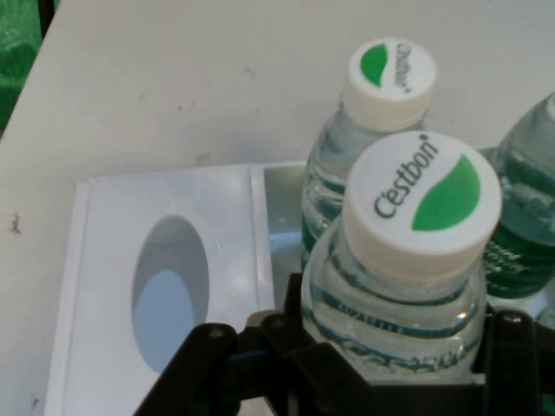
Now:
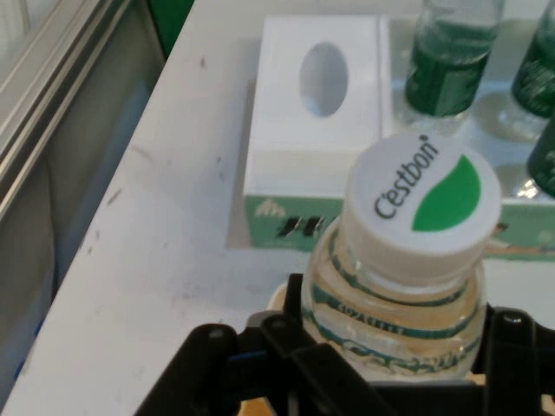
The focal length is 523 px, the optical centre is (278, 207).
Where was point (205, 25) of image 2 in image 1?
[22, 161]
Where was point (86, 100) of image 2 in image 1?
out of view
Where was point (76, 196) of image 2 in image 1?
out of view
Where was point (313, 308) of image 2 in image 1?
moved
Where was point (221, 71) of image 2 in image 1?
[43, 236]
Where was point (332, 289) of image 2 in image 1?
moved
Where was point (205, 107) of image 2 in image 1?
[16, 303]
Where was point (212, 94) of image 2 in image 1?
[28, 277]
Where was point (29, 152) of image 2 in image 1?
out of view
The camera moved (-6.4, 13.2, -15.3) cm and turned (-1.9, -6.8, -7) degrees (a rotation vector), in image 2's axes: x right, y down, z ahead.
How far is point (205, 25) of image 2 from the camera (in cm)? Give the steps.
Same point in image 1: (22, 161)
Lens distortion: small
With the camera's turn undone = (22, 161) rotated by (1.9, 6.8, 7) degrees = (102, 120)
Parallax in x = 102 - 205 = -103 px
Pixels from centre = 102 - 278 = -176 px
Depth = (focal length · move right - pixels from centre · move ahead) / parallax = (523 · (-6.4) - (-176) · (-15.3)) / (-103) = (-3347.2 - 2692.8) / (-103) = -6040 / (-103) = 58.6 cm
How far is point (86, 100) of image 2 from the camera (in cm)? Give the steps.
Same point in image 1: out of view, so can't triangulate
Depth ≈ 72.0 cm
